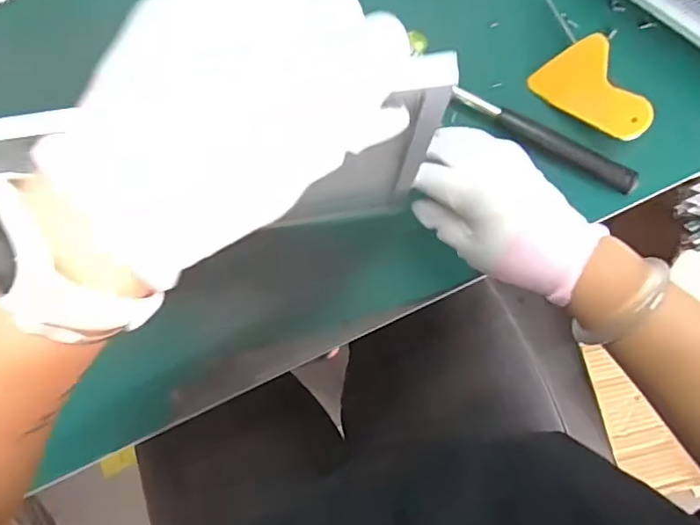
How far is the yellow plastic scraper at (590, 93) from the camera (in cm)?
50.5
